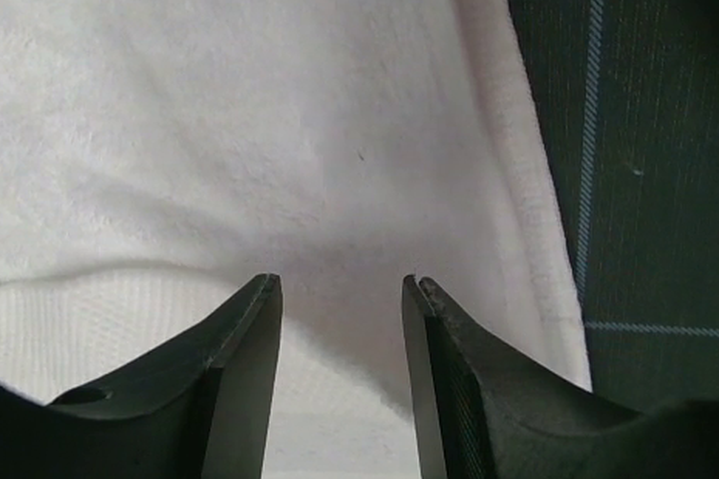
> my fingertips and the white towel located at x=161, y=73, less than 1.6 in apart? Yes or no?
no
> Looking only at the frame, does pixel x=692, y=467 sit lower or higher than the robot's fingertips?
lower
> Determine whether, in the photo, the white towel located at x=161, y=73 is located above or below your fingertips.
above
